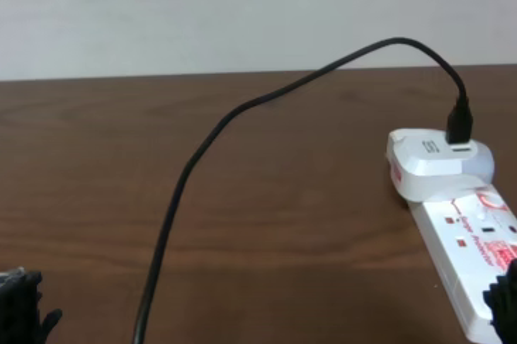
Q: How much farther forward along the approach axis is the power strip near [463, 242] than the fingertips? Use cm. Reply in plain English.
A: Projected onto the approach axis, the distance from the fingertips to the power strip near [463, 242] comes to 17.3 centimeters.
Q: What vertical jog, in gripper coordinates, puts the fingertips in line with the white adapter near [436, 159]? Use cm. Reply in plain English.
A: The TCP, moving up or down in the tool frame to center on the white adapter near [436, 159], needs to go 7.4 centimeters down.
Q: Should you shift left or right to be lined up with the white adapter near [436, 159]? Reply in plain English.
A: Relative to the gripper, the white adapter near [436, 159] is on the right.
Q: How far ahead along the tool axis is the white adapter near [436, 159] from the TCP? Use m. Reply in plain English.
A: Projected onto the approach axis, the distance from the fingertips to the white adapter near [436, 159] comes to 0.219 meters.
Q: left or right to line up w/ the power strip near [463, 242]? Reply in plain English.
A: To reach the power strip near [463, 242], the hand has to go right.
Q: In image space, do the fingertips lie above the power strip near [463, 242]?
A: No.
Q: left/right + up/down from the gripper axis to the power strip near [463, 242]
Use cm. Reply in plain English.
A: In gripper coordinates, pointing the fingers straight at the power strip near [463, 242] calls for a shift of 13.3 centimeters right and 11.2 centimeters down.
